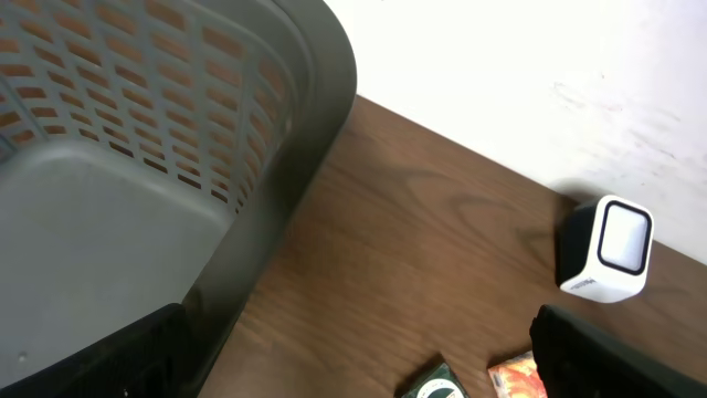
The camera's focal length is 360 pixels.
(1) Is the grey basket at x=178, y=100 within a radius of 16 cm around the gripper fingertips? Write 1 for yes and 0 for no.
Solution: 0
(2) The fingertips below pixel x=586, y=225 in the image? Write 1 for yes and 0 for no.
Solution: 1
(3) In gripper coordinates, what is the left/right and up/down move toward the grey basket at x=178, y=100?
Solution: 12.8 cm left, then 2.3 cm up
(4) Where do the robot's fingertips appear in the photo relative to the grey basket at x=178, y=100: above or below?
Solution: below
